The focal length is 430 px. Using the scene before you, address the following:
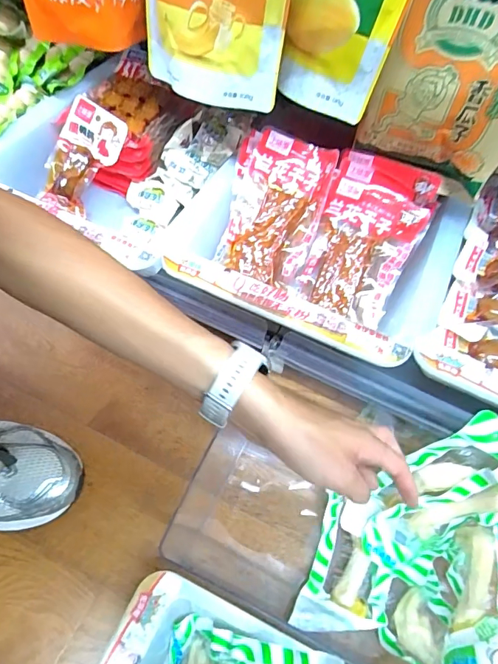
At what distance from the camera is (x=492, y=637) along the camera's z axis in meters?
0.329

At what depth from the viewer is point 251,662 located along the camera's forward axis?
12.84 inches

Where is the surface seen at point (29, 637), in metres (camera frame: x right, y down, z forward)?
(-0.203, 0.283, 0.383)

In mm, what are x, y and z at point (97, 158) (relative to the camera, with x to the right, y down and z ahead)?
(-178, -201, 504)

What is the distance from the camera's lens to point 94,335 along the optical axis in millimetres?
325

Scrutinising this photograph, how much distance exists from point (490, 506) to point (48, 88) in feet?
2.236

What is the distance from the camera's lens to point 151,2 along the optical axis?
1.296ft

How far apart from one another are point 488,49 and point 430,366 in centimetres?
25.3

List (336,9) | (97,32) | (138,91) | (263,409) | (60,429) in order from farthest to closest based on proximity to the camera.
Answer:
(138,91) → (60,429) → (97,32) → (336,9) → (263,409)

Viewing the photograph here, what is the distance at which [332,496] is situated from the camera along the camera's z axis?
458 mm

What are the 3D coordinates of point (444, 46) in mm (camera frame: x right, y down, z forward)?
(159, -232, 366)

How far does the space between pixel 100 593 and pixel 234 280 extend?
1.088ft

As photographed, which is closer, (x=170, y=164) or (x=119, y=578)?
(x=119, y=578)

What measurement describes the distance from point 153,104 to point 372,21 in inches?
12.12

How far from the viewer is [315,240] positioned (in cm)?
46.4

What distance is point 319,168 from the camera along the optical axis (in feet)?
1.454

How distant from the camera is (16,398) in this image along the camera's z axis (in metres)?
0.514

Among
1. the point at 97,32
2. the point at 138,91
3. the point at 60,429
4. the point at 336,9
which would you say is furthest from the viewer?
the point at 138,91

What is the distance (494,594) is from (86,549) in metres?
0.378

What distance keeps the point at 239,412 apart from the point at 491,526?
0.927 feet

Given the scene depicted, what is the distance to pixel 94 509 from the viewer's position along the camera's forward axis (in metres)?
0.452

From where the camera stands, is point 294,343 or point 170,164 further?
point 170,164

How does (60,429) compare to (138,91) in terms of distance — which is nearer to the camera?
(60,429)
